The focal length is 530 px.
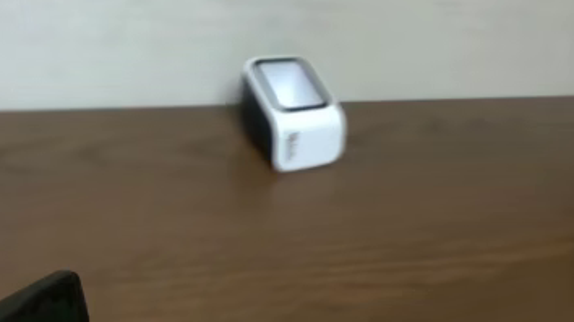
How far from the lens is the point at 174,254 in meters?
0.44

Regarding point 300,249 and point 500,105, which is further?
point 500,105

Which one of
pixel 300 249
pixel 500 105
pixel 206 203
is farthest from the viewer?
pixel 500 105

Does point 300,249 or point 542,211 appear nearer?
point 300,249

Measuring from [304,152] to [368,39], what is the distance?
9.19 inches

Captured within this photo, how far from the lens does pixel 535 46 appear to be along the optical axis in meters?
0.83

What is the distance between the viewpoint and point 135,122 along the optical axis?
2.006ft

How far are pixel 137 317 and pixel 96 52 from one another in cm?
33.6

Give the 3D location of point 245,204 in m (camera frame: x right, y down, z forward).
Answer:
(-0.038, 0.041, 0.512)

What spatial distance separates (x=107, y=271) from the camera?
16.55 inches

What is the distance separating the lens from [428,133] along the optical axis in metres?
0.70

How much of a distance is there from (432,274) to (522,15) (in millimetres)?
520

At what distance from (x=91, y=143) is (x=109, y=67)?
4.10 inches

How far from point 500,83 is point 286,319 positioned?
2.028ft

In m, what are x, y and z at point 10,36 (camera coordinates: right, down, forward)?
(-0.288, -0.132, 0.566)

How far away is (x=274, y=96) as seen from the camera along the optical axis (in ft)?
1.86

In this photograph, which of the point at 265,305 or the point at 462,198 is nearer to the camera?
the point at 265,305

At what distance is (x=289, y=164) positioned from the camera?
0.57 metres

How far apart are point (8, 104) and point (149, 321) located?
0.35m

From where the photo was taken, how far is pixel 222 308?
405 millimetres

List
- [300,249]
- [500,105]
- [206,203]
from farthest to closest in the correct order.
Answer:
[500,105], [206,203], [300,249]

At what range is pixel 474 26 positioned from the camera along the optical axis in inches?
30.06

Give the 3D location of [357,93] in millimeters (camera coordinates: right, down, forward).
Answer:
(104, -100, 757)
